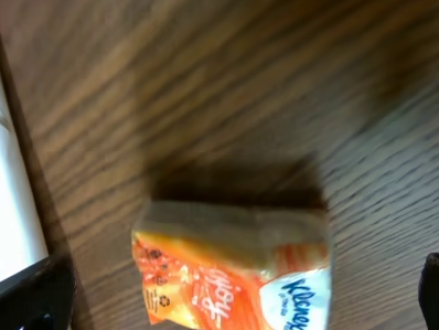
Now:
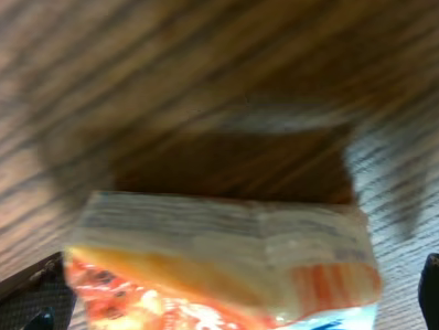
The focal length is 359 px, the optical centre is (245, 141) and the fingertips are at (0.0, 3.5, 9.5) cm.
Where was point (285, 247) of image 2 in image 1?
[271, 234]
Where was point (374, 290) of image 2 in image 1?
[323, 260]
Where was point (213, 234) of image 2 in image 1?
[224, 225]
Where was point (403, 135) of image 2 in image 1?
[349, 160]
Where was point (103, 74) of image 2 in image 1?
[154, 123]
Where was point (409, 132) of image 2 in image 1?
[353, 158]
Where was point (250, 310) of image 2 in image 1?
[245, 272]
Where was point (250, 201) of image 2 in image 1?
[251, 206]
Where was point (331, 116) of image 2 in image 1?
[300, 148]
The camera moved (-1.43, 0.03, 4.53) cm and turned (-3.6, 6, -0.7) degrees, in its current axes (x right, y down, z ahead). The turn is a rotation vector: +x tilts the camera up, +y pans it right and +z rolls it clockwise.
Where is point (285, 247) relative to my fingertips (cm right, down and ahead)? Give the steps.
Match in image 1: (271, 234)
Lens distortion: small
Corrected for the turn = (271, 234) rotated by (3.6, -6, 0.7) degrees = (232, 210)
Disparity in x = 232 − 285 = -53 px
Pixels from centre = 232 − 245 = -13 px
Depth = (focal length × move right − pixels from centre × move ahead) ÷ disparity = (359 × (-1.43) − (-13) × 4.53) ÷ (-53) = (-513.37 − (-58.89)) ÷ (-53) = -454.48 ÷ (-53) = 8.6 cm
Right of the camera = (x − centre x) × depth ÷ focal length = (285 − 245) × 8.6 ÷ 359 = 1.0 cm
Down from the camera = (y − centre y) × depth ÷ focal length = (247 − 141) × 8.6 ÷ 359 = 2.5 cm
Offset = (right, down, depth) − fingertips = (1.0, 2.5, 8.6) − (0.0, 3.5, 9.5) = (1.0, -1.0, -0.9) cm
Is that point where the fingertips would close? maybe
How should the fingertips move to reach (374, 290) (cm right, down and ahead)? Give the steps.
Match in image 1: (323, 260)
Lens distortion: small
Corrected for the turn = (323, 260) rotated by (3.6, -6, 0.7) degrees = (282, 234)
Disparity in x = 282 − 374 = -92 px
Pixels from centre = 282 − 245 = 37 px
Depth = (focal length × move right − pixels from centre × move ahead) ÷ disparity = (359 × (-1.43) − 37 × 4.53) ÷ (-92) = (-513.37 − 167.61) ÷ (-92) = -680.98 ÷ (-92) = 7.4 cm
Right of the camera = (x − centre x) × depth ÷ focal length = (374 − 245) × 7.4 ÷ 359 = 2.7 cm
Down from the camera = (y − centre y) × depth ÷ focal length = (290 − 141) × 7.4 ÷ 359 = 3.1 cm
Offset = (right, down, depth) − fingertips = (2.7, 3.1, 7.4) − (0.0, 3.5, 9.5) = (2.7, -0.4, -2.1) cm
Is that point where the fingertips would close? maybe
